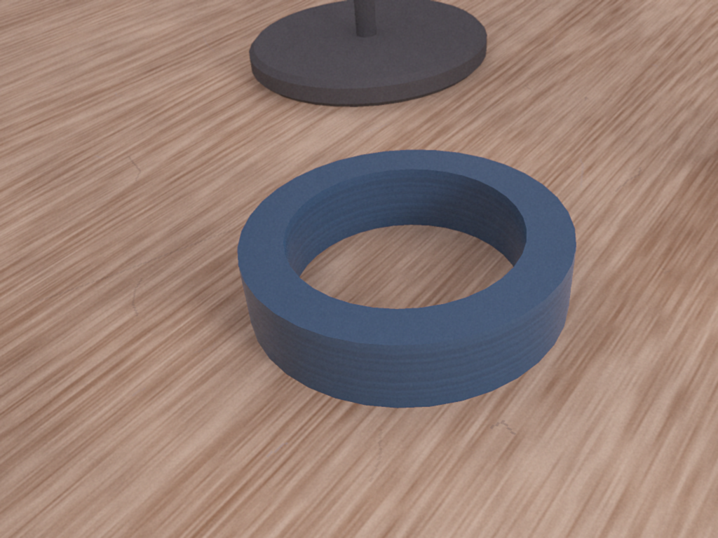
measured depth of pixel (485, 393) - 20.6 cm.
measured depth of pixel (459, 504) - 17.8 cm.
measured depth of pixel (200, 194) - 30.5 cm.
